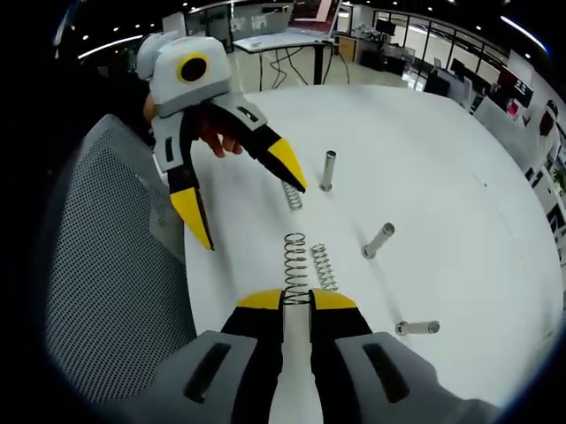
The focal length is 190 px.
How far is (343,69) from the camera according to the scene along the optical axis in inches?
118.66

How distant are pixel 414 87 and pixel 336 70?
79.76 inches

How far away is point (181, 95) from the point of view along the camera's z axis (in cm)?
11.9

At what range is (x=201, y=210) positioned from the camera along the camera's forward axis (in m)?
0.128

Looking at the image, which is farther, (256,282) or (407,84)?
(407,84)

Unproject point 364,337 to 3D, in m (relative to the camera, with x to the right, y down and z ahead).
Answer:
(0.029, 0.049, 0.055)

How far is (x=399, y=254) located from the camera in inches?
7.56

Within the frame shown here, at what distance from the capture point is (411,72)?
302.3cm

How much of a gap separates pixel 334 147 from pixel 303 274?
21.9cm

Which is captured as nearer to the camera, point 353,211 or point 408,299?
point 408,299

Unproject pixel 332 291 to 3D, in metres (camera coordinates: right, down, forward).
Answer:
(0.043, 0.084, 0.174)

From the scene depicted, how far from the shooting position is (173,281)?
0.639ft

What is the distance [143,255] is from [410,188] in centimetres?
38.2

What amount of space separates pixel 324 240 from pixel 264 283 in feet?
0.265

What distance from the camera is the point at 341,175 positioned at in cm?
26.4

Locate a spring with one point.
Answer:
[295, 261]

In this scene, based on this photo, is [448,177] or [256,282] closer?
[256,282]

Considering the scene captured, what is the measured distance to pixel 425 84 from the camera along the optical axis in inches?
116.84
